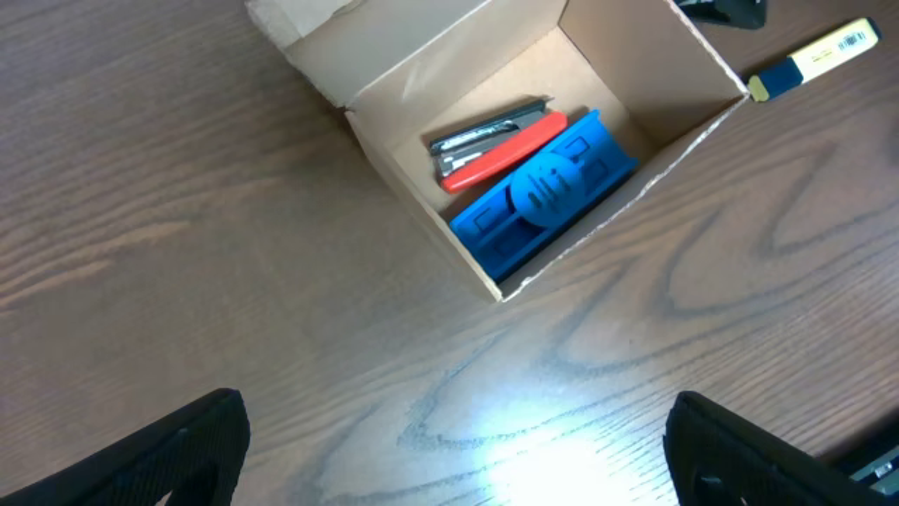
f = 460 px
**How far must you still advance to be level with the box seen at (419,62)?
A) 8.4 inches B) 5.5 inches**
A

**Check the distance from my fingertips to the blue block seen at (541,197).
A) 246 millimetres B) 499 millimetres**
A

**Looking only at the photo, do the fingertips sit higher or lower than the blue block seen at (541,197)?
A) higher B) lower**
B

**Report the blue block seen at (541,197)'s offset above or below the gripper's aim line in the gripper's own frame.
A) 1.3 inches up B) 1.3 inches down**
B

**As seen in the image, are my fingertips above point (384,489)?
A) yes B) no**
A

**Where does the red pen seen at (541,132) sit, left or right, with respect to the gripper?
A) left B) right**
B

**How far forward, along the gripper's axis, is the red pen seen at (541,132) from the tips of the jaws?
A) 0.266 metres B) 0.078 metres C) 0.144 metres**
A

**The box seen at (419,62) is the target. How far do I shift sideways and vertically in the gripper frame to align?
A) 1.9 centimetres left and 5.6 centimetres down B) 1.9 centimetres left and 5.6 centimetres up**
B

